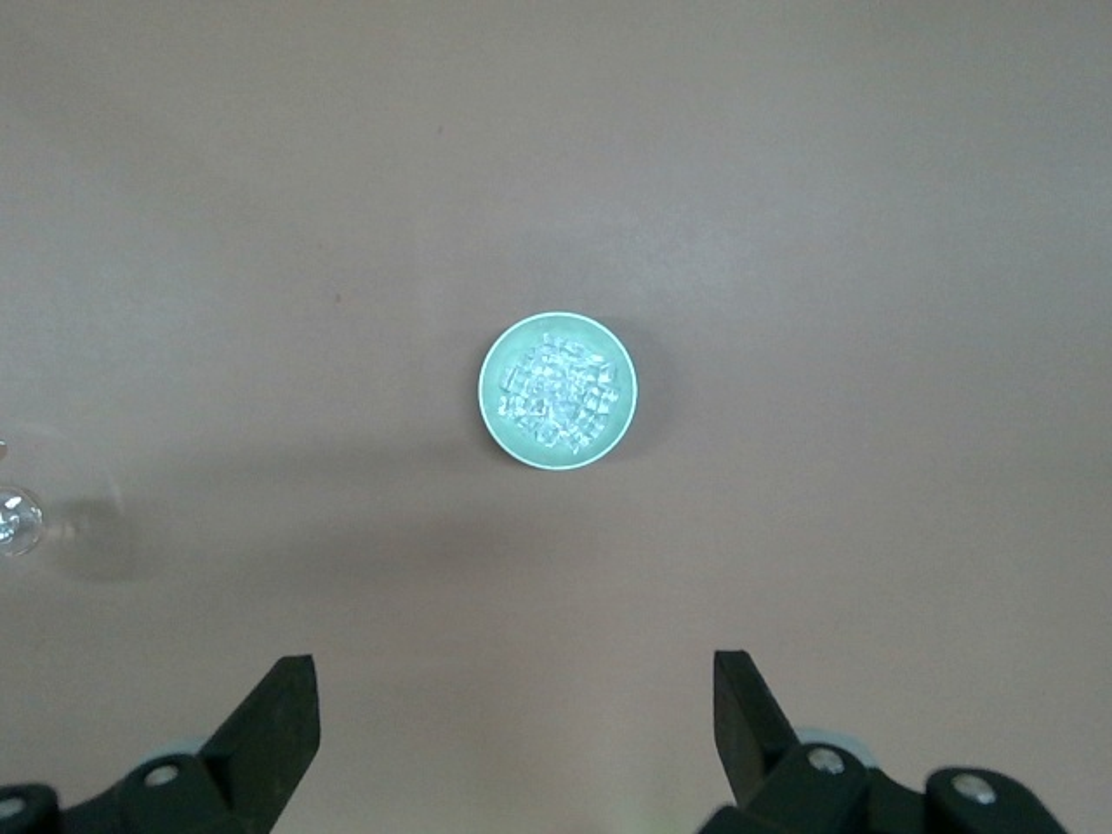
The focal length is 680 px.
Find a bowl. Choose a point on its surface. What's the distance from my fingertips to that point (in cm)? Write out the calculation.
Where the fingertips would meet: at (515, 664), depth ≈ 16.4 cm
Bowl: at (574, 329), depth ≈ 58.8 cm
Forward = object depth - fingertip depth = 58.8 - 16.4 = 42.4 cm
Right of the fingertips ≈ 2.3 cm
Down from the fingertips ≈ -13.9 cm
Distance = sqrt(forward^2 + right^2 + down^2) = sqrt(42.4^2 + 2.3^2 + (-13.9)^2) = 44.7 cm
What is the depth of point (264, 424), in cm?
62.5
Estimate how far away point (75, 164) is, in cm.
59.4
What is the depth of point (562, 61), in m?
0.58
